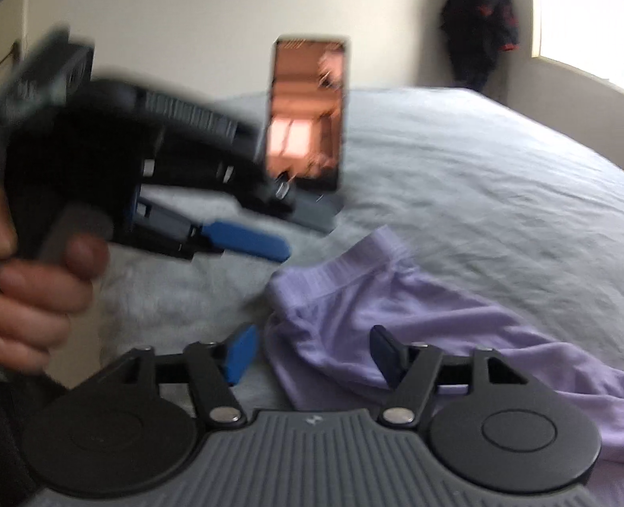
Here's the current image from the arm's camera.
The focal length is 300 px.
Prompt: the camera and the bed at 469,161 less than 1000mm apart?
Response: yes

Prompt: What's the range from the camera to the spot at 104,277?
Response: about 229mm

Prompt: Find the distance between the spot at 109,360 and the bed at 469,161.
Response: about 570mm

